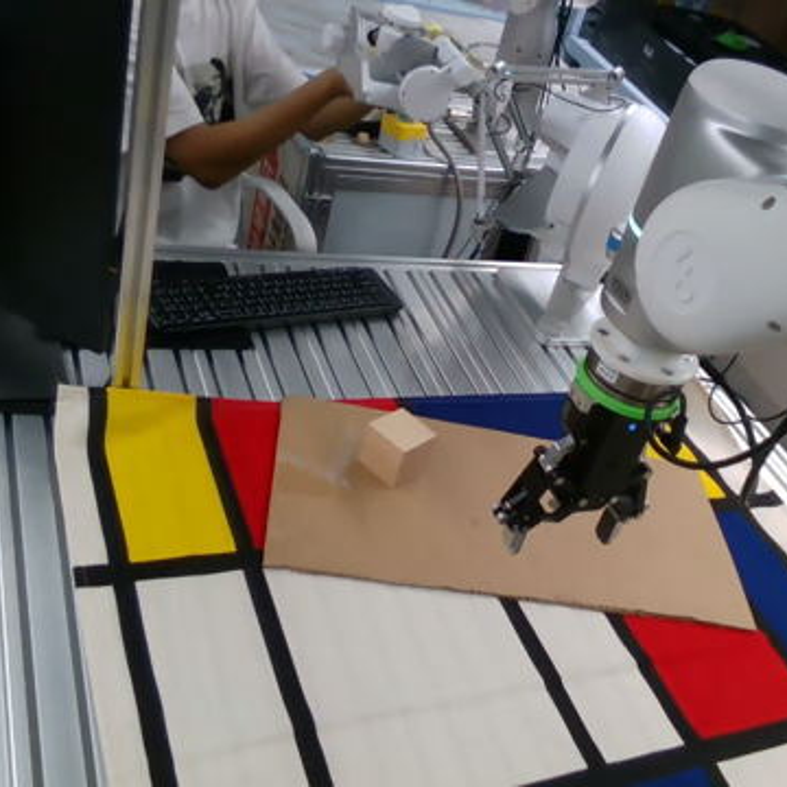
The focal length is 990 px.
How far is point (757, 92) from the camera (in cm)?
62.5
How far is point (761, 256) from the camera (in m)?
0.509
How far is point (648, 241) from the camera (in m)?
0.566
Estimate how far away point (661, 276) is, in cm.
56.1
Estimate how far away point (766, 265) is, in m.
0.508
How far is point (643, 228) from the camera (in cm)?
57.1
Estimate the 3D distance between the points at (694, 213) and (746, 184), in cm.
3.1
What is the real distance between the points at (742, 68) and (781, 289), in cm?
19.5
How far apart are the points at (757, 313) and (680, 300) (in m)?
0.048
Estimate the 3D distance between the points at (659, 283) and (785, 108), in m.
0.159
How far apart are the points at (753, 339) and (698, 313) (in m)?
0.033
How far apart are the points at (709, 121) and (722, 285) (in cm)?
16.9
